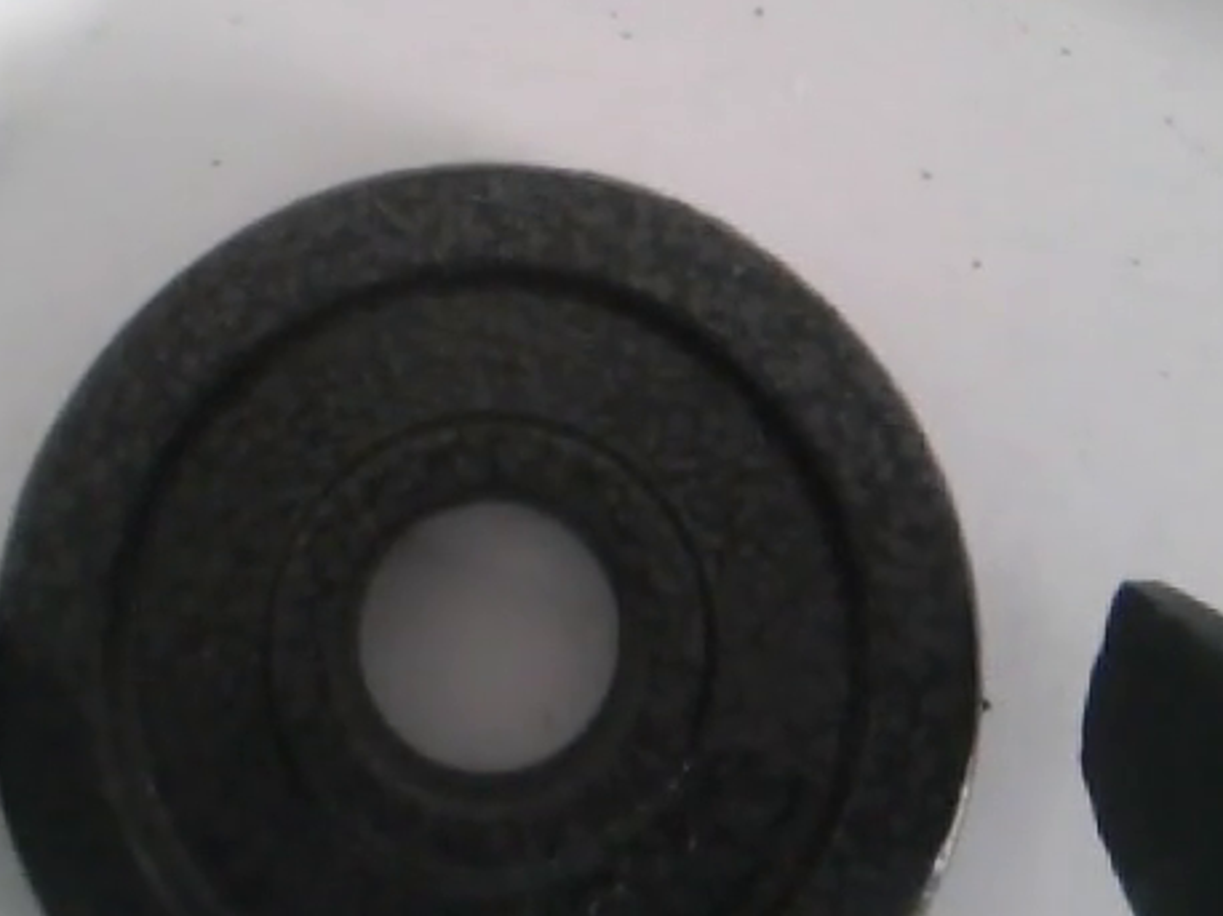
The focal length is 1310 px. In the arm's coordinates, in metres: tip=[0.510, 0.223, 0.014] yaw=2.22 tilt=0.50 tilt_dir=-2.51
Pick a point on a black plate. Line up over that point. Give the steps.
Black plate: at (506, 813)
Spot straight below the gripper: (542, 663)
Offset right in the image ≈ -0.003 m
Offset up in the image ≈ -0.010 m
Image right, in the arm's axes = (cos(yaw), sin(yaw)) = (cos(2.22), sin(2.22)) = (-0.605, 0.797)
Image up, in the arm's axes = (-sin(yaw), cos(yaw)) = (-0.797, -0.605)
Move = offset right * image right + offset up * image up = -0.003 * (-0.605, 0.797) + (-0.010) * (-0.797, -0.605) = (0.010, 0.004) m
Goal = tip + move = (0.510, 0.223) + (0.010, 0.004) = (0.520, 0.227) m
Distance to move = sqrt(0.010^2 + 0.004^2) = 0.011 m
Already lined up (within 0.02 m)? 0.011 < 0.02, so yes
